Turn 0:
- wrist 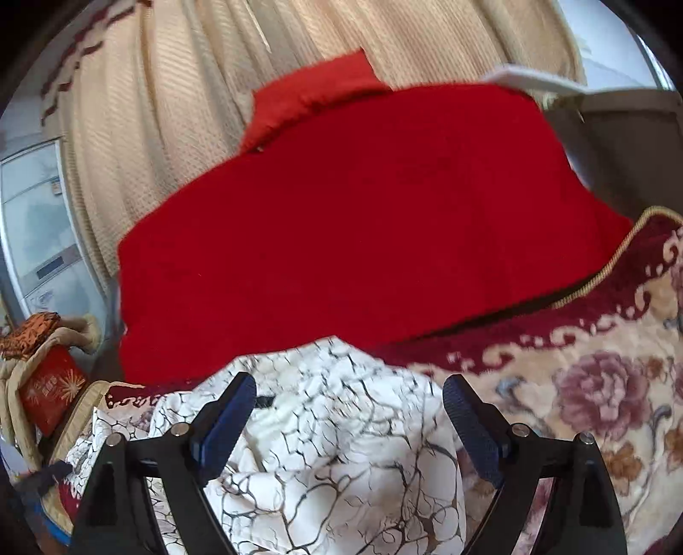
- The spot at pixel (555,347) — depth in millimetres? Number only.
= 243
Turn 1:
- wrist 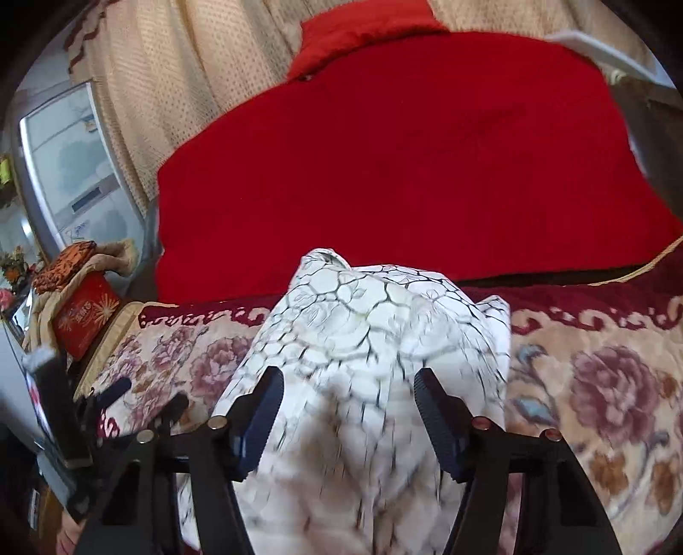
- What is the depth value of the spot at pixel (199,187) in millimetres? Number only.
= 602
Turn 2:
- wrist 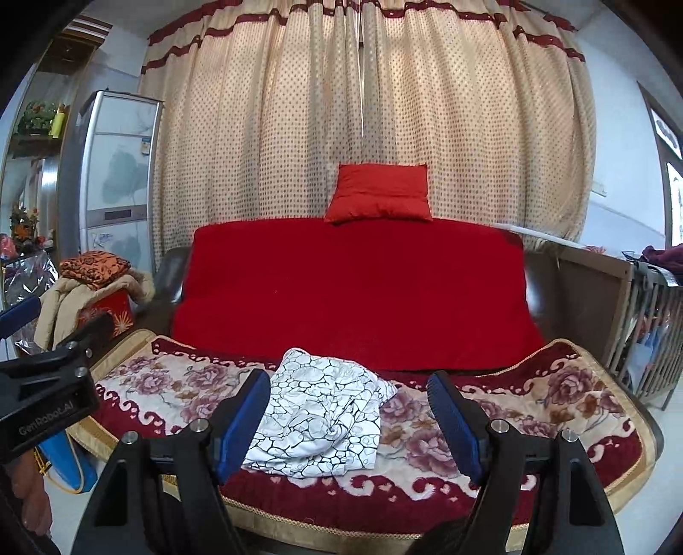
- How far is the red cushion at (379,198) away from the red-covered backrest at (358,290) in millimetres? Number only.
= 373
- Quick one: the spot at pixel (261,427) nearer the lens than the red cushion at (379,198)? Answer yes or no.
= yes
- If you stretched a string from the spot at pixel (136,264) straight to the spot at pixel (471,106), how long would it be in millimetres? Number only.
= 1853
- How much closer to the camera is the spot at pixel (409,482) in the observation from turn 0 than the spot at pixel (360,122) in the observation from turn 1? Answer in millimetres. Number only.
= 269
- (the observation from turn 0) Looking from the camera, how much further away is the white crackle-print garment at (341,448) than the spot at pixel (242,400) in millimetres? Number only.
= 92
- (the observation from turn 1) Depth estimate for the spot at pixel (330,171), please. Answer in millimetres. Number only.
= 446
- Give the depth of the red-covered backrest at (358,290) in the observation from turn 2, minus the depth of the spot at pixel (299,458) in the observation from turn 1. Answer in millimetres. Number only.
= 719
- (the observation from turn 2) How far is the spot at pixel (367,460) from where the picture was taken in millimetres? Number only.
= 370
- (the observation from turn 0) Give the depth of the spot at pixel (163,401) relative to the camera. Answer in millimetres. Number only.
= 327
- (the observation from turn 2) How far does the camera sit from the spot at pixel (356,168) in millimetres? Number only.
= 1064
